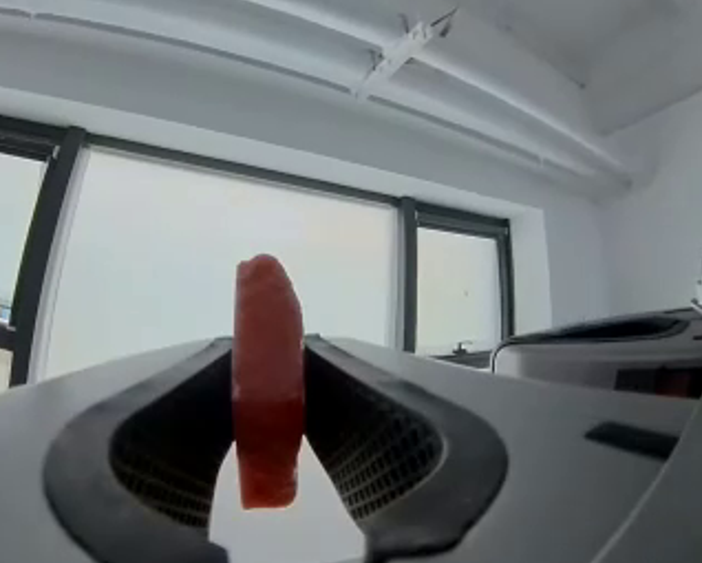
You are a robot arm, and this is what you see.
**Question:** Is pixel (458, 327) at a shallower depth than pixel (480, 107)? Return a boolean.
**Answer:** False

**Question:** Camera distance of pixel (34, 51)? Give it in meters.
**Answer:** 0.61m.

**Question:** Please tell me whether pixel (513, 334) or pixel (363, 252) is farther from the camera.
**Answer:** Pixel (513, 334).

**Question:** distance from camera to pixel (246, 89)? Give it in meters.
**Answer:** 1.04m.

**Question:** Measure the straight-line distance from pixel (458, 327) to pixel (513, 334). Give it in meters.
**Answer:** 0.46m.

